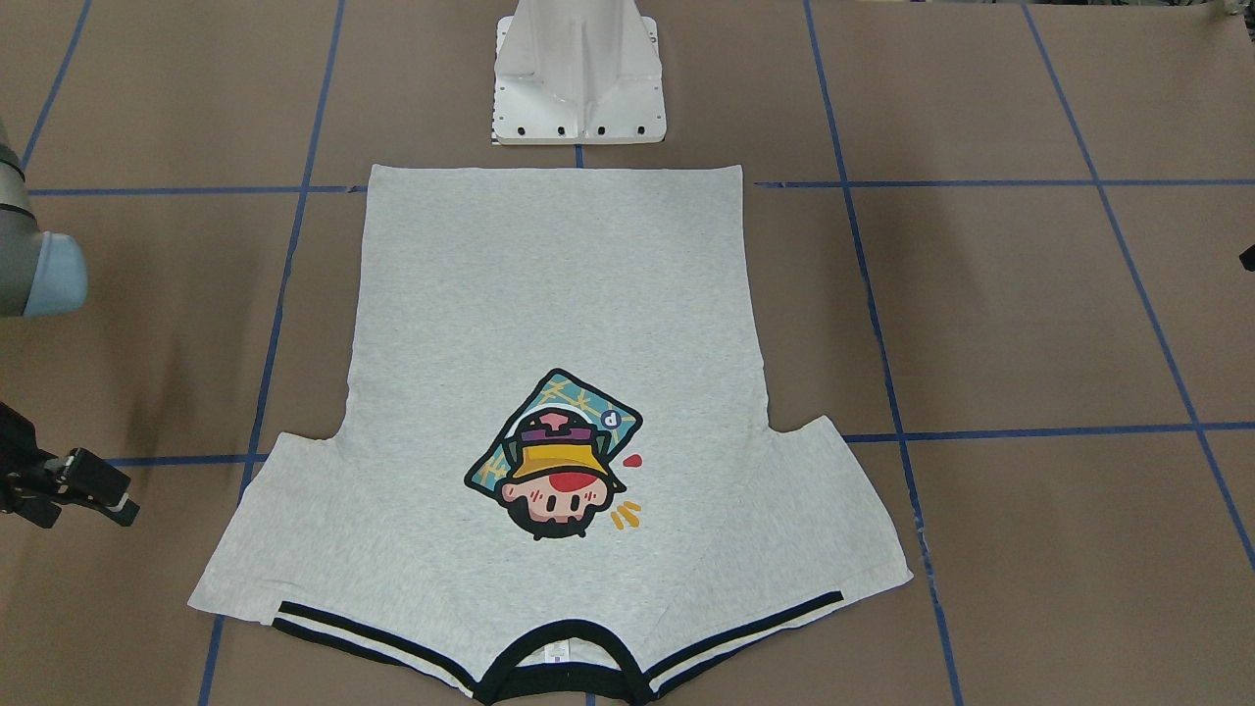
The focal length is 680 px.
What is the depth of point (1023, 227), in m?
1.008
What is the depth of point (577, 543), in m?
0.782
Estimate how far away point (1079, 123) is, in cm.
110.0
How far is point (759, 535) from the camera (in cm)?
79.5
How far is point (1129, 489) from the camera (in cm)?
84.3
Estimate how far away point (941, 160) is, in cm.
105.8
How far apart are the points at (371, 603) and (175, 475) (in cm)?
28.9
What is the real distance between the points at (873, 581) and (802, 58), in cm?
83.6
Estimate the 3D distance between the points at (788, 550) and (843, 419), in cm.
18.5
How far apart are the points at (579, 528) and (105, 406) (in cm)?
60.2
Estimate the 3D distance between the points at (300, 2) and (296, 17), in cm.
2.8
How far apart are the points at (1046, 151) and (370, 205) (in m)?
1.040
